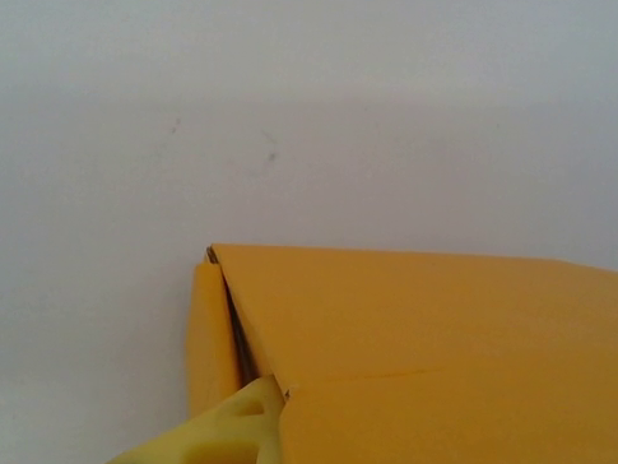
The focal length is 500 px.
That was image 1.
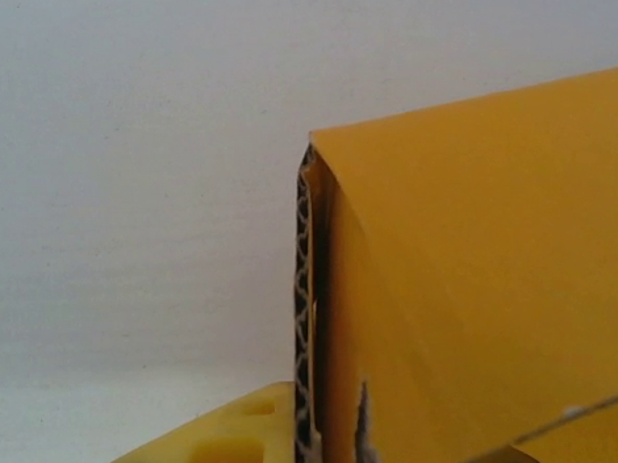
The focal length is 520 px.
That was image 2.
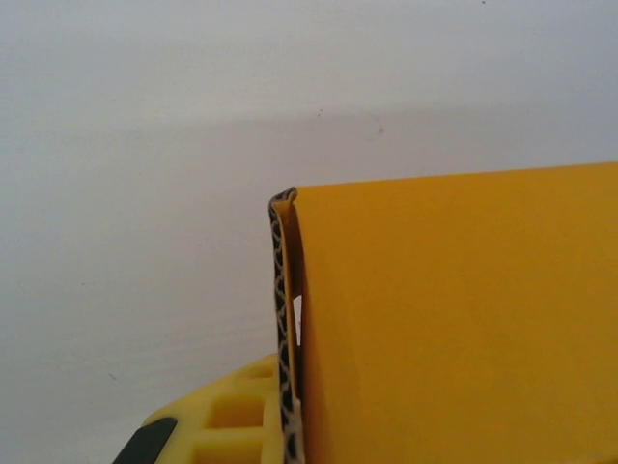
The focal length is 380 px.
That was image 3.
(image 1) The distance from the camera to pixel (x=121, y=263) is 0.167 m.
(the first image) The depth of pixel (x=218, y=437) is 0.072 m.
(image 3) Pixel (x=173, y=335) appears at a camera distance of 0.165 m.
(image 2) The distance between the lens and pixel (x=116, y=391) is 0.142 m.
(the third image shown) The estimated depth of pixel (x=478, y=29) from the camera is 0.279 m.
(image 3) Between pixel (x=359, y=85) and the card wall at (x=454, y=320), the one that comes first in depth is the card wall at (x=454, y=320).
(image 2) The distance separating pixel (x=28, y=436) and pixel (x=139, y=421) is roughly 0.029 m.
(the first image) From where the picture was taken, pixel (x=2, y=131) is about 0.164 m away.
